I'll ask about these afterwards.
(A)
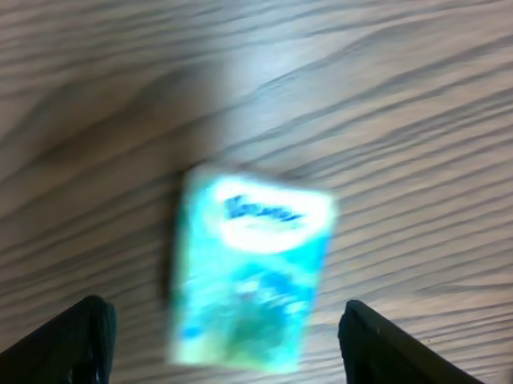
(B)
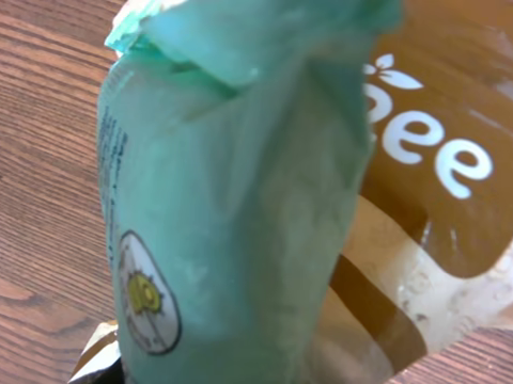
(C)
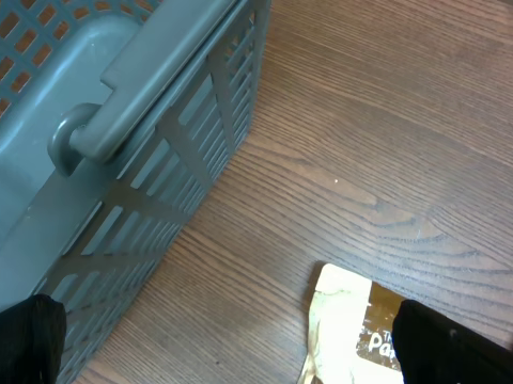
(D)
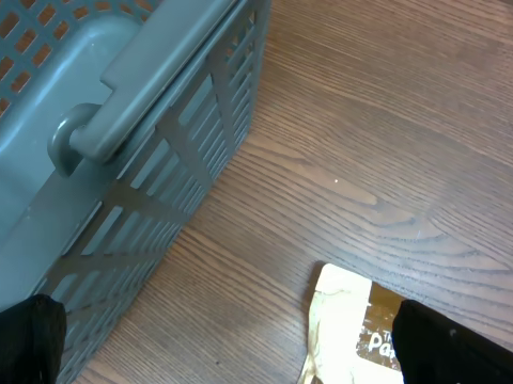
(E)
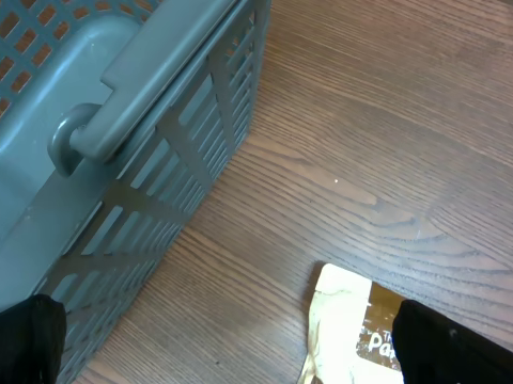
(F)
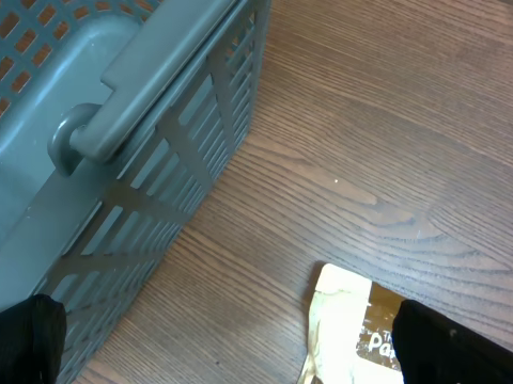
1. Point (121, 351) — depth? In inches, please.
The depth is 13.3 in.
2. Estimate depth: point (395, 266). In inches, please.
Depth: 13.6 in.
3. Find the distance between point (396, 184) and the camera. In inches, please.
About 14.2 in.
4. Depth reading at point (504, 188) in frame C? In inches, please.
14.1 in or so.
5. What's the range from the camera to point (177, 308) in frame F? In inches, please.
13.6 in, roughly.
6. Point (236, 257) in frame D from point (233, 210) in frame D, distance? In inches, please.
1.9 in or so.
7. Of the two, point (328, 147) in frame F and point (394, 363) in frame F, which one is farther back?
Looks like point (328, 147) in frame F.
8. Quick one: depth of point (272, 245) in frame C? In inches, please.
About 13.9 in from the camera.
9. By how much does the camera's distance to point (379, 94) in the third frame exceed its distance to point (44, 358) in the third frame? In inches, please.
About 11.6 in.
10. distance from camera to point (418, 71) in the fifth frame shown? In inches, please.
Estimated at 15.2 in.
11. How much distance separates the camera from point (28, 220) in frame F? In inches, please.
Somewhere near 3.6 in.
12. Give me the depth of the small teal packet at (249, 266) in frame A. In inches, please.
Around 4.8 in.
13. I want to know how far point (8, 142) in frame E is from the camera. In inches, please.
14.1 in.
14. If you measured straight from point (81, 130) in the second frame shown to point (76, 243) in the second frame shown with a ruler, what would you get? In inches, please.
They're about 2.8 in apart.
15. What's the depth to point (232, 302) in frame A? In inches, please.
It's 4.9 in away.
